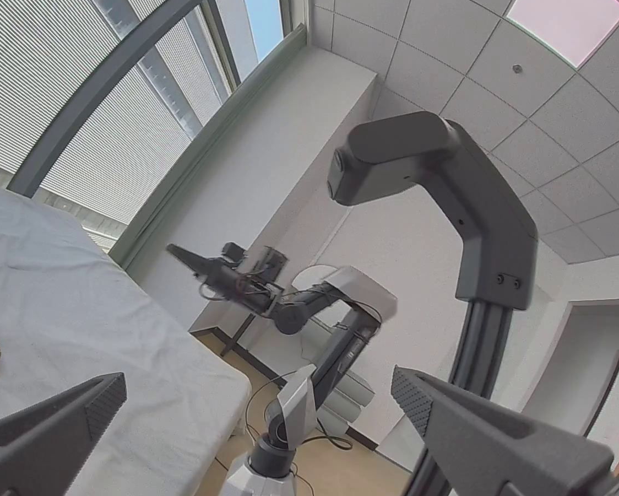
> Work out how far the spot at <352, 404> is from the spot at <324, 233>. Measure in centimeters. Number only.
161.1
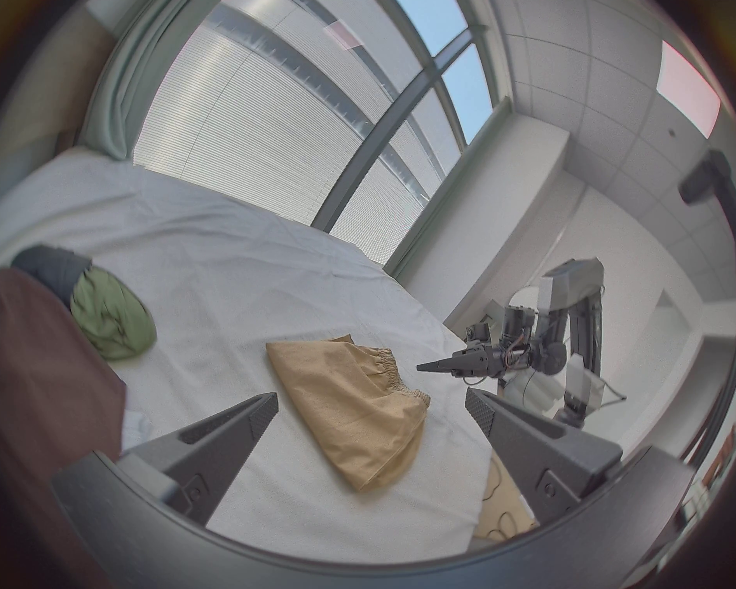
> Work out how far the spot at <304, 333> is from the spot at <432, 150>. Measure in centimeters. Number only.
205.8
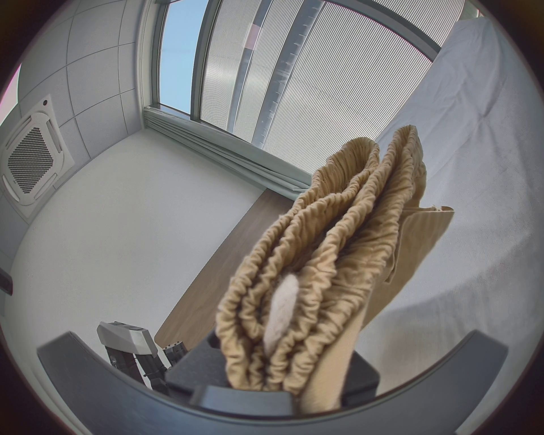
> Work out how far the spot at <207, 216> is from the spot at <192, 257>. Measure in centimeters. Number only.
35.3
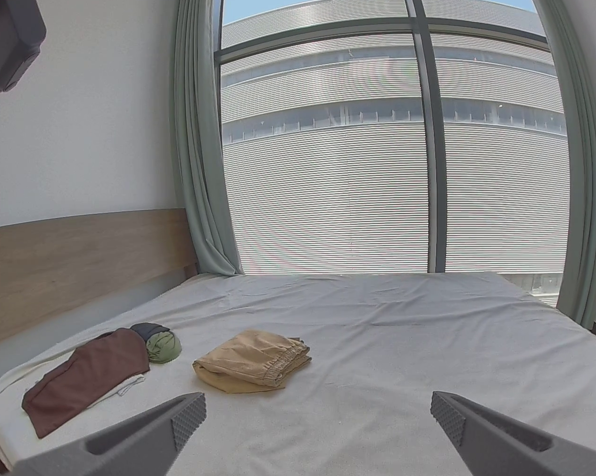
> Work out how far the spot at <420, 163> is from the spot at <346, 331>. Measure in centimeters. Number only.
120.1
